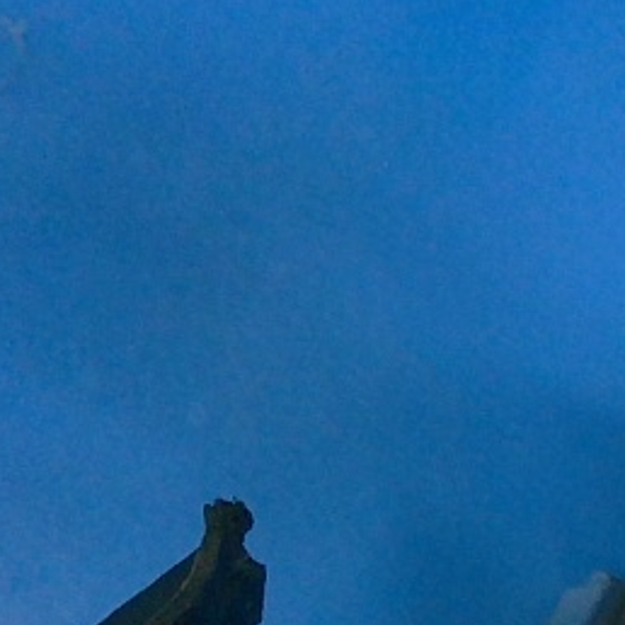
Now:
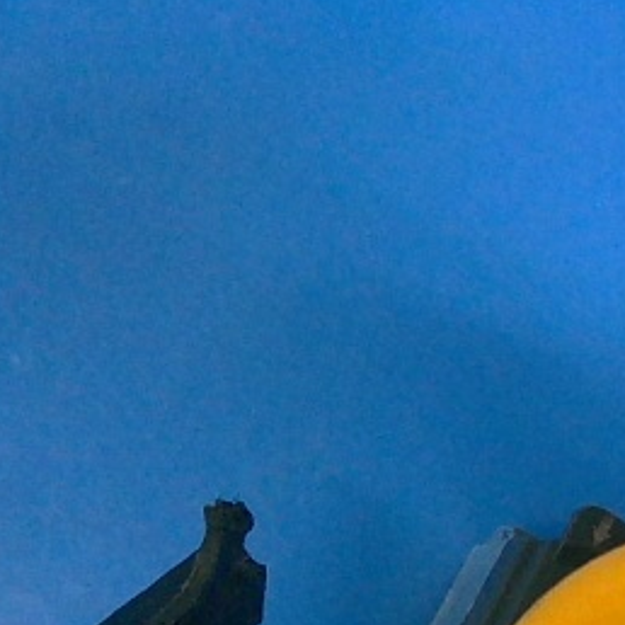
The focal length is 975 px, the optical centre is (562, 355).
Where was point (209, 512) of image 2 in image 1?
on the gripper
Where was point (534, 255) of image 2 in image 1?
[621, 332]
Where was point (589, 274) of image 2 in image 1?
out of view
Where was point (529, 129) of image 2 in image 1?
[618, 222]
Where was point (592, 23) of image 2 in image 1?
out of view
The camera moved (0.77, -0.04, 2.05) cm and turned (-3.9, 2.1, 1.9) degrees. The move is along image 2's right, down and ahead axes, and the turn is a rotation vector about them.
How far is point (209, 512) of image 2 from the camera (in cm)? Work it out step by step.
Match in image 1: it moves with the camera, so can't triangulate
Depth by eye ≈ 9.7 cm
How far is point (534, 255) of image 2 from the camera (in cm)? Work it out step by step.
Match in image 1: (621, 332)
Lens distortion: small
Corrected for the turn = (621, 332) rotated by (3.9, -2.1, -1.9) degrees = (583, 264)
Parallax in x = 583 - 534 = 49 px
Pixels from centre = 583 - 562 = 21 px
Depth = (focal length · move right - pixels from centre · move ahead) / parallax = (975 · 0.77 - 21 · 2.05) / 49 = (750.75 - 43.05) / 49 = 707.7 / 49 = 14.4 cm
